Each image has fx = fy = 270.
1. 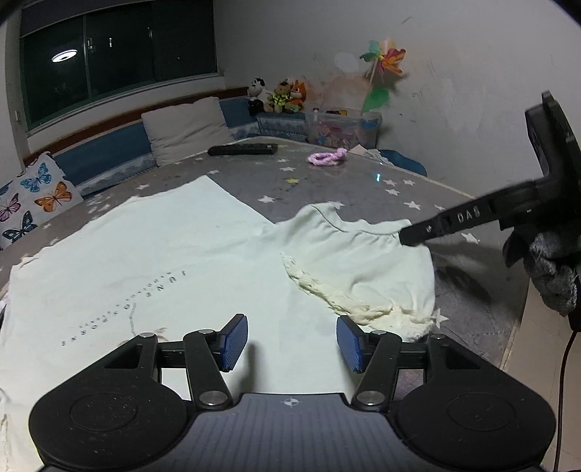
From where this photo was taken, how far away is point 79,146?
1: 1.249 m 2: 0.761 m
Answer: 1
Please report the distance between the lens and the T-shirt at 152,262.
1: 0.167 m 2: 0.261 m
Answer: 2
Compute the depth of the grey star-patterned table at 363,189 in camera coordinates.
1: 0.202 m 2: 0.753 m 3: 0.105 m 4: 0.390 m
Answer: 4
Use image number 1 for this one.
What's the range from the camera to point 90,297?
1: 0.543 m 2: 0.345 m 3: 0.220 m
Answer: 3
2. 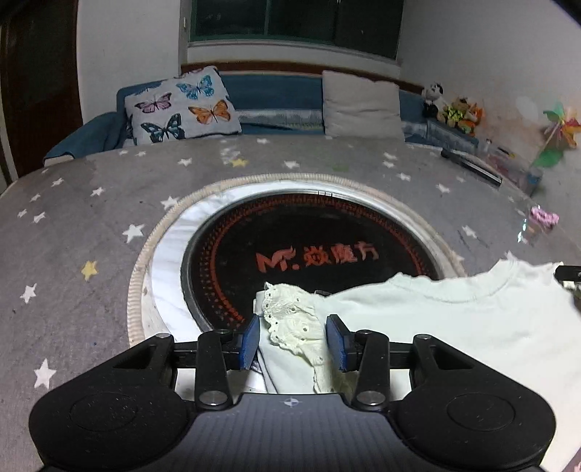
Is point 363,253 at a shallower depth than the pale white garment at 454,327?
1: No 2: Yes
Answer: 1
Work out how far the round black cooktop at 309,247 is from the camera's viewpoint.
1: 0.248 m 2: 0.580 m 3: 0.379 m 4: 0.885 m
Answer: 1
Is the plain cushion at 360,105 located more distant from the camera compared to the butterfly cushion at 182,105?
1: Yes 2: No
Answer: 1
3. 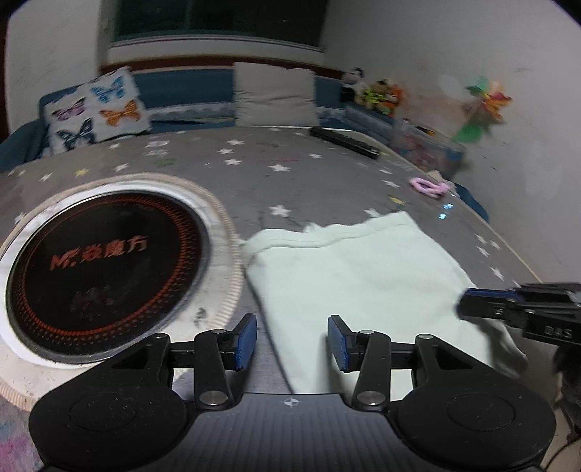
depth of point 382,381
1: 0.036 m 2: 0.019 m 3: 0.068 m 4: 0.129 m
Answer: 3
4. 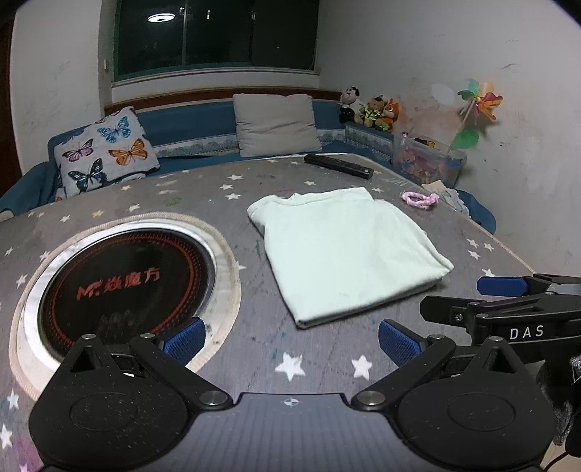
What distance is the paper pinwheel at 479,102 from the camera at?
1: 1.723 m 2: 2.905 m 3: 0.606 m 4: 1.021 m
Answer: 4
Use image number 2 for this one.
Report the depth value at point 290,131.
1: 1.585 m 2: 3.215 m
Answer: 1
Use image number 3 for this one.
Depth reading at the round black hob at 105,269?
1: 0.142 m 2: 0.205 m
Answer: 2
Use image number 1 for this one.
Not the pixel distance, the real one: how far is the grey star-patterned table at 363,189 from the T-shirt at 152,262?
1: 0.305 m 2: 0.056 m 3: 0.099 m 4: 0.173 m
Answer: 1
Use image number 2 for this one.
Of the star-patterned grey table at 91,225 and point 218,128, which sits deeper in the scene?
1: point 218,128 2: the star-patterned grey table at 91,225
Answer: 1
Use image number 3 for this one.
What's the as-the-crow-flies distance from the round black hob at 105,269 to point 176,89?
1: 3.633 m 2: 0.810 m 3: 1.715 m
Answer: 3
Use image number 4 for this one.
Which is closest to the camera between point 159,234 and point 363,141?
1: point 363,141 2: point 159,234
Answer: 2
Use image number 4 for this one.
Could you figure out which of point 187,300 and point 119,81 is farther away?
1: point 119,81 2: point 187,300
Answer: 1
